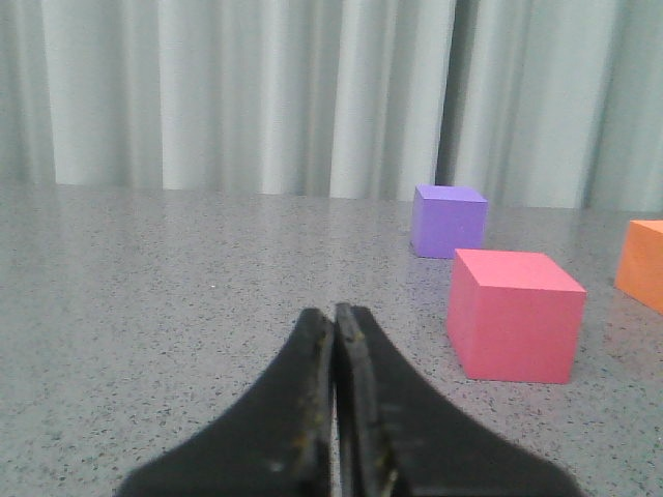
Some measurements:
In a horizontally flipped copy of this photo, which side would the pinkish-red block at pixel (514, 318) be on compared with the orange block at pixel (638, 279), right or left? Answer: right
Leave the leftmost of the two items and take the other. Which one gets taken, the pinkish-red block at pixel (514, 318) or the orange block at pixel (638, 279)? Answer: the orange block
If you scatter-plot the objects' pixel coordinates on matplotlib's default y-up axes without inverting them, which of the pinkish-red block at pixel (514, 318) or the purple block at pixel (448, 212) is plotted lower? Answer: the purple block
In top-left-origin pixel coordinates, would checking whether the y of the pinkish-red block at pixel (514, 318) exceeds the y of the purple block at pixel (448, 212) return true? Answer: yes
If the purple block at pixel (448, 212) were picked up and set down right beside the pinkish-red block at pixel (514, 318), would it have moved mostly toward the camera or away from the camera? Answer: toward the camera
